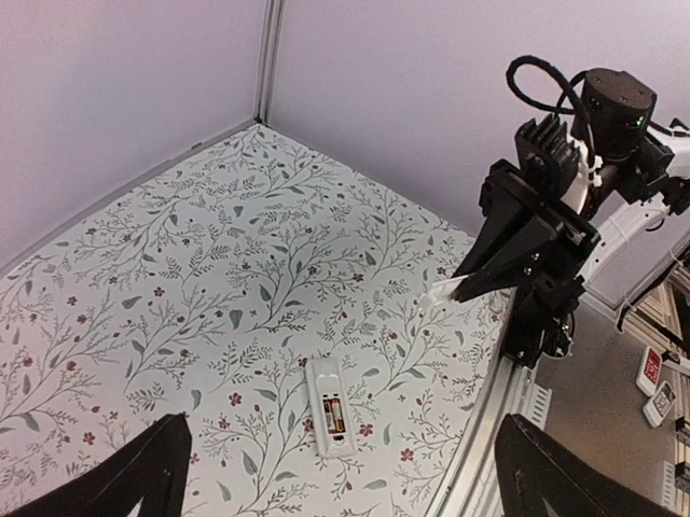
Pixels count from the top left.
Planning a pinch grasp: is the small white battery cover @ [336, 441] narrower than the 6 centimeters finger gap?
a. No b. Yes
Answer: b.
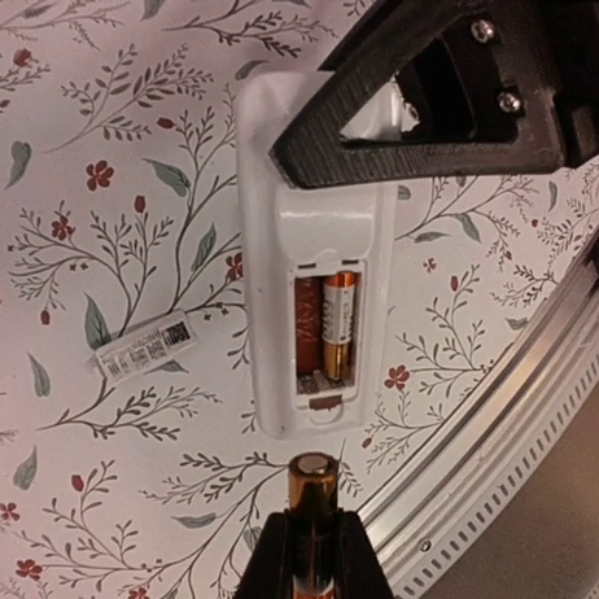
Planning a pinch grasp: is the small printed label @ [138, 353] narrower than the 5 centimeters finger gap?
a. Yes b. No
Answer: a.
